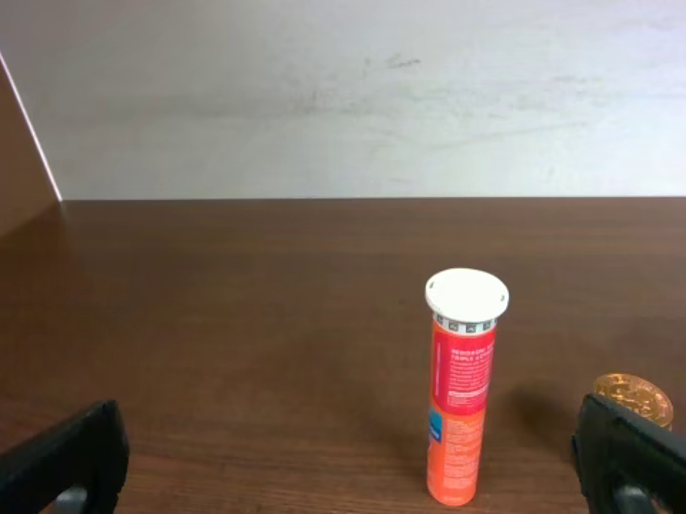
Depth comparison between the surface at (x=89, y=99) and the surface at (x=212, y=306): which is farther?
the surface at (x=89, y=99)
